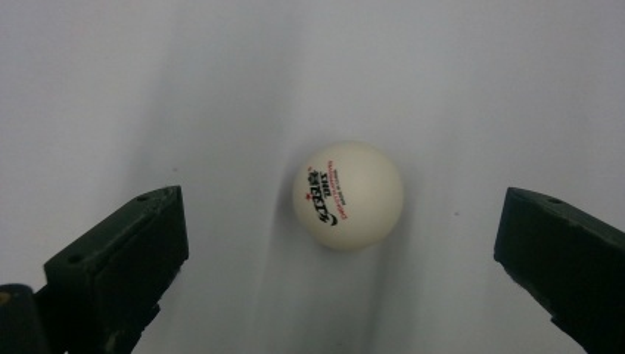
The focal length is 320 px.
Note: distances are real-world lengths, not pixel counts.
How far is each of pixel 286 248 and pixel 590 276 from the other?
0.351ft

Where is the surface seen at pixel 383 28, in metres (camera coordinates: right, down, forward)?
(0.034, -0.072, 0.154)

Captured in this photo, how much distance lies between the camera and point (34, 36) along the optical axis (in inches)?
6.75

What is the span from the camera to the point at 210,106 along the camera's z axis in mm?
157

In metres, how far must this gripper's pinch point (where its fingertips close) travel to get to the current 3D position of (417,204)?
0.048

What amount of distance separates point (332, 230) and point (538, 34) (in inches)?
5.30

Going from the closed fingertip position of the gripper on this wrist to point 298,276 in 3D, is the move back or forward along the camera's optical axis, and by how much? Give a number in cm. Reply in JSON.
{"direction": "forward", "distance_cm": 3.0}

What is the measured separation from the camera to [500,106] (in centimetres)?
14.4

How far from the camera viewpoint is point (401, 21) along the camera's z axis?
6.05 inches

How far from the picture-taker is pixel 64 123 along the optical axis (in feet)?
0.536

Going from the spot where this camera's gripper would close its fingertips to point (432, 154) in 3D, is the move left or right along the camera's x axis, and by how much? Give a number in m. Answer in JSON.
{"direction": "right", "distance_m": 0.045}

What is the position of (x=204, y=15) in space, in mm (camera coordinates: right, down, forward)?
(-56, -83, 164)

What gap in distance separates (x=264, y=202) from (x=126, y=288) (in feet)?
0.290

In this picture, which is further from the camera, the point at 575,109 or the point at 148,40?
the point at 148,40

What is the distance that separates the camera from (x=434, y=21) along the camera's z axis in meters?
0.152

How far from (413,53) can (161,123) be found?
127 mm

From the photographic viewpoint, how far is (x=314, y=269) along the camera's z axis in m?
0.144

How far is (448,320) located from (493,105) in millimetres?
97

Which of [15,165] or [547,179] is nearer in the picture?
[547,179]

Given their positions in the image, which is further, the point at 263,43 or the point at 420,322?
the point at 263,43

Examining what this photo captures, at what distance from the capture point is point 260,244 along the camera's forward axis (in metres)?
0.147

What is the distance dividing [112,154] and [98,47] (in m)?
0.059

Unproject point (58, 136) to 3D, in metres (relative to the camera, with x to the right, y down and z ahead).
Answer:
(-0.131, -0.021, 0.163)

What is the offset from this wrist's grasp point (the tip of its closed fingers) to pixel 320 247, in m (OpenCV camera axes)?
(-0.006, 0.024, 0.031)

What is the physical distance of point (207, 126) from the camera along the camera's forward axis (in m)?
0.156
